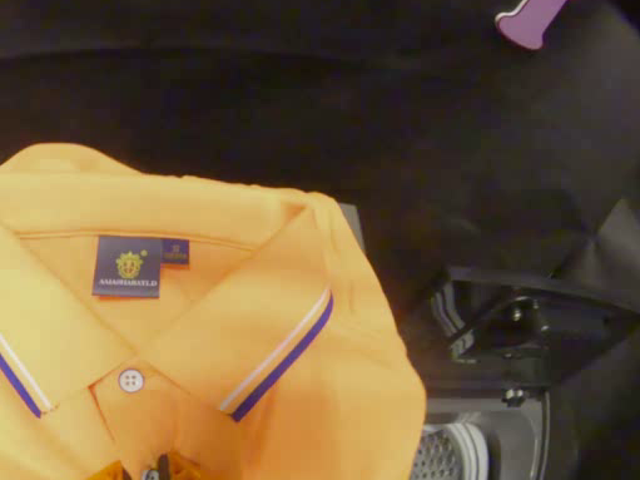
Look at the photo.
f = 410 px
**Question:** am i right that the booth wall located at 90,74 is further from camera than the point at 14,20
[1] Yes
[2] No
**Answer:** [1]

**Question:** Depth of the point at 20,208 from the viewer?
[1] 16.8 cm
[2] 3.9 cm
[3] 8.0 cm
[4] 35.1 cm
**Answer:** [1]

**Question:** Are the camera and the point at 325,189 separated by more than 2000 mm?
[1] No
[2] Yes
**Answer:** [1]

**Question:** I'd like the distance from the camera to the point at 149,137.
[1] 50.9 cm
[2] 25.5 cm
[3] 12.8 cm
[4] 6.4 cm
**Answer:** [1]

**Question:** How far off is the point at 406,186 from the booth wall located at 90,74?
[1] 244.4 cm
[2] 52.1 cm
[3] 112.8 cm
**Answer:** [2]

